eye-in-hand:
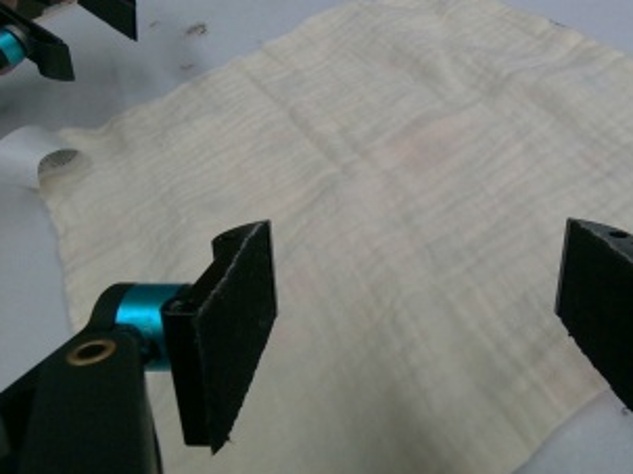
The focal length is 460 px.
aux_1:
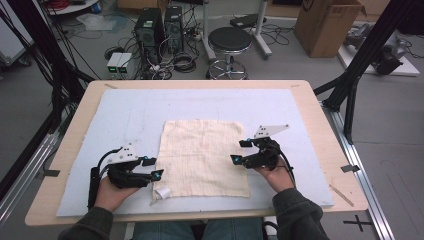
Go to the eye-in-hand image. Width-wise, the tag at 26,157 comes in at 3.5 cm.
